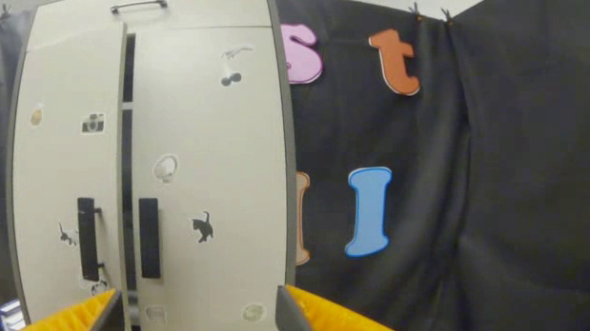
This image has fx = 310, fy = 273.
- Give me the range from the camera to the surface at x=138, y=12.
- roughly 47.1 centimetres
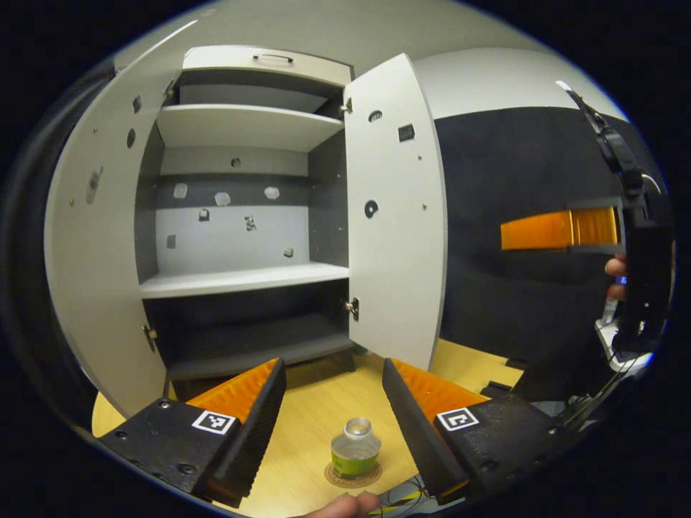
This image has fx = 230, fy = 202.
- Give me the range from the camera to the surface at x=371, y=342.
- roughly 47.8 centimetres
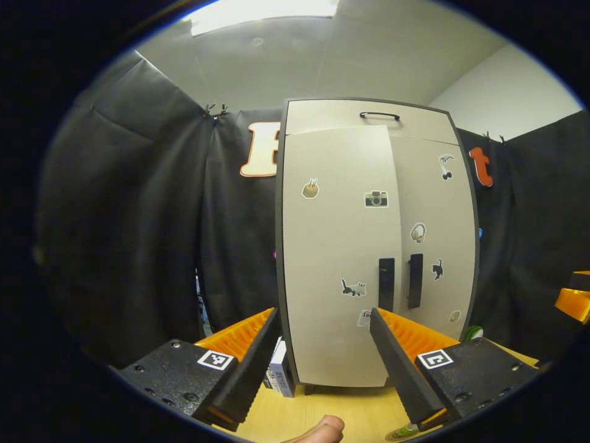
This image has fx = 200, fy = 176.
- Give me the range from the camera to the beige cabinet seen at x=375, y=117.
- roughly 41.8 centimetres
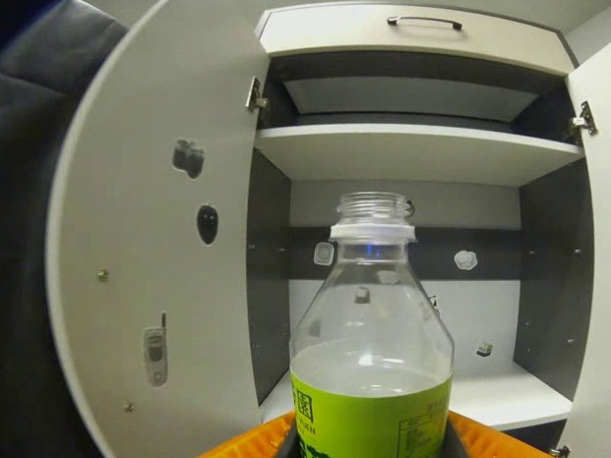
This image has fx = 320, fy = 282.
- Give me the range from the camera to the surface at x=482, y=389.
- roughly 39.9 centimetres
